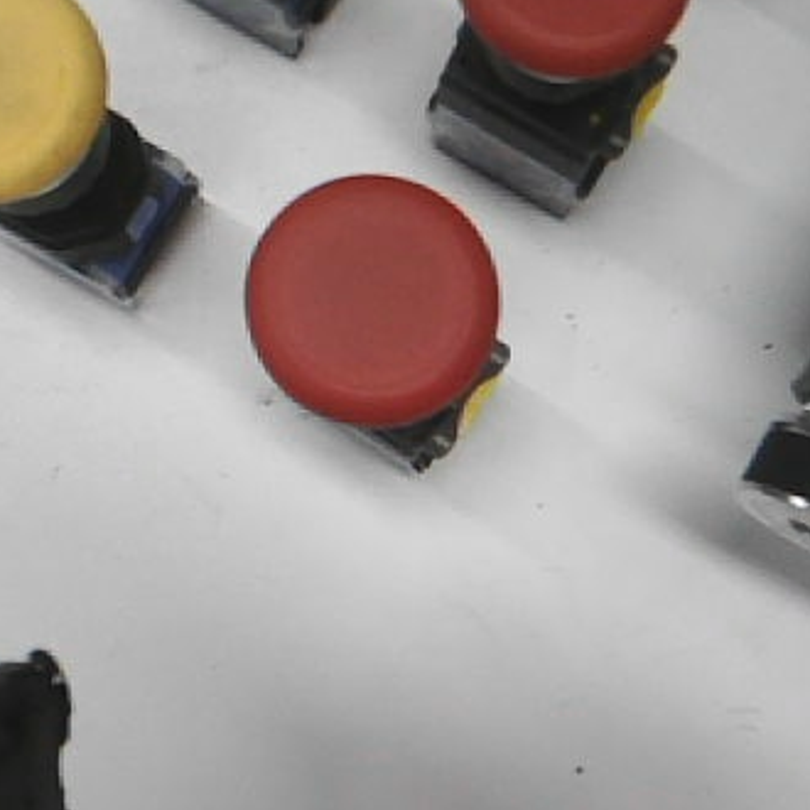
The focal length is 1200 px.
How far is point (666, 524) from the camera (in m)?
0.251
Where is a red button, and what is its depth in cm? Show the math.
Position in the image: (369, 276)
Opposite edges: (246, 301), (499, 301)
Size in pixels = 499 - 246 = 253 px
True size: about 3.7 cm
Distance = focal length * true size / size in pixels = 1200 * 3.7 / 253 = 17.5 cm
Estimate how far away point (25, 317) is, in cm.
25.0
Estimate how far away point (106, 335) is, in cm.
25.1
